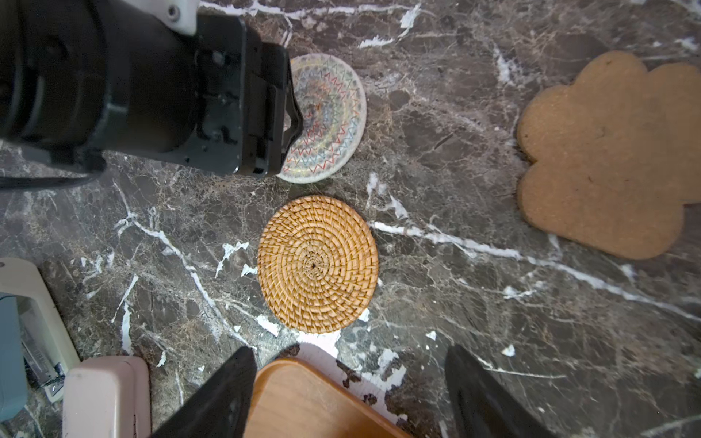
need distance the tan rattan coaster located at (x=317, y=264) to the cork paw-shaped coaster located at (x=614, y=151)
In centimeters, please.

Around 21.9 centimetres

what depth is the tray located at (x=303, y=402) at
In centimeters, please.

Around 20.2 centimetres

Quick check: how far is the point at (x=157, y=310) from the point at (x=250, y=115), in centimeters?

Around 22.9 centimetres

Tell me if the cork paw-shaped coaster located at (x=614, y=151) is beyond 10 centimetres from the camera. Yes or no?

Yes

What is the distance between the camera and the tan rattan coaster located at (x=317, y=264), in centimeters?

Around 20.5 centimetres

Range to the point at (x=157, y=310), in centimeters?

Around 24.3 centimetres

